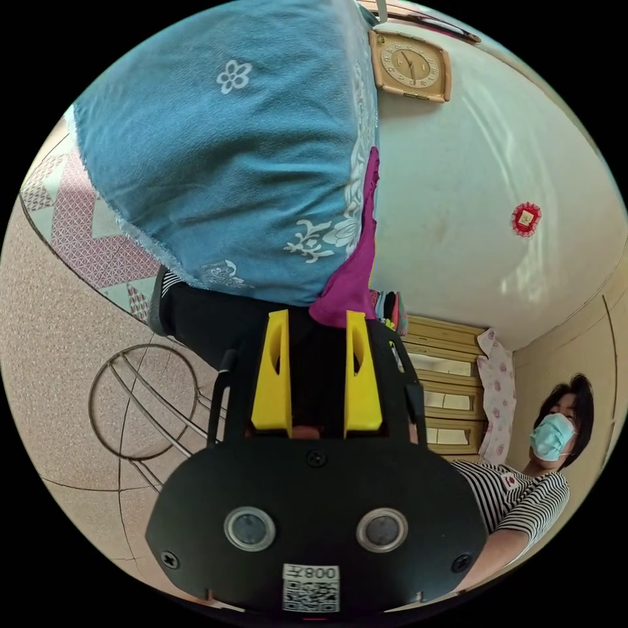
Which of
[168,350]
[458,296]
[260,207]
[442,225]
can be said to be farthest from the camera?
[458,296]

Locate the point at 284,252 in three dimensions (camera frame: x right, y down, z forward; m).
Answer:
(-0.037, -0.080, 0.212)

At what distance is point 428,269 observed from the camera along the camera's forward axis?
1.61 m

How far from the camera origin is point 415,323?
7.484ft

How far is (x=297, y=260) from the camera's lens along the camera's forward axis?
225mm

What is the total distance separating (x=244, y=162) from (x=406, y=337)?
2413mm

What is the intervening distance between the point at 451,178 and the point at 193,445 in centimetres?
227.5

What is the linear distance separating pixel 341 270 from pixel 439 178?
4.377 ft

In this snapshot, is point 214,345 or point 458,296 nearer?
point 214,345

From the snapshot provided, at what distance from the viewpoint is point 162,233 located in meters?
0.21

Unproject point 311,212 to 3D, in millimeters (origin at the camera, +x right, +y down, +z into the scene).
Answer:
(-3, -103, 161)

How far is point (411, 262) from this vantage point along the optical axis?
5.290 feet

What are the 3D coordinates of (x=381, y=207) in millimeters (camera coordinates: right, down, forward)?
(509, -852, 1204)

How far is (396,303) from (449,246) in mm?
793

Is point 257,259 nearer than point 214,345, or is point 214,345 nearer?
point 257,259

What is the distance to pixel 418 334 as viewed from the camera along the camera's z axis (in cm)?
220.3

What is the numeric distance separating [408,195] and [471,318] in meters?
1.98

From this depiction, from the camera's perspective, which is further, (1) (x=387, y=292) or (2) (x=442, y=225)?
(1) (x=387, y=292)

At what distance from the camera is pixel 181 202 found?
15.2 cm

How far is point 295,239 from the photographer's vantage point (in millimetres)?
191

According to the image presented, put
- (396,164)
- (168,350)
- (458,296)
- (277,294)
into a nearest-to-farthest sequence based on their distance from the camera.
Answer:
(277,294) → (168,350) → (396,164) → (458,296)

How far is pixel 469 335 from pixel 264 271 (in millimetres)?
2892

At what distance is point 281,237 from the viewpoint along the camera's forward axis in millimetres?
188
